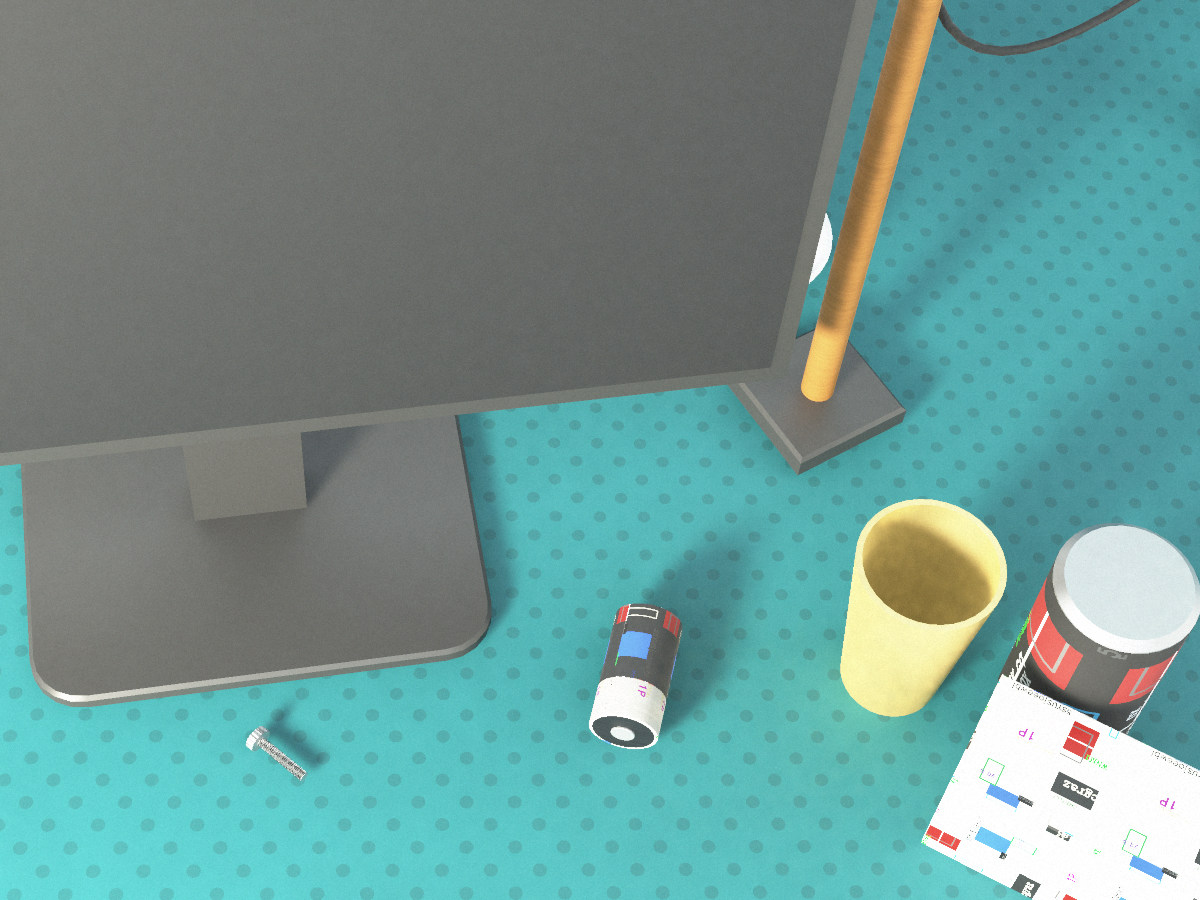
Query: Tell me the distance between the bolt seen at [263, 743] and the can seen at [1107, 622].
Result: Around 0.387 meters, point to point.
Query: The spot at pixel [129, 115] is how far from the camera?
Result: Maybe 0.795 meters.
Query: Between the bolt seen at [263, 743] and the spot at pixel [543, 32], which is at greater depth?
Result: My answer is the bolt seen at [263, 743].
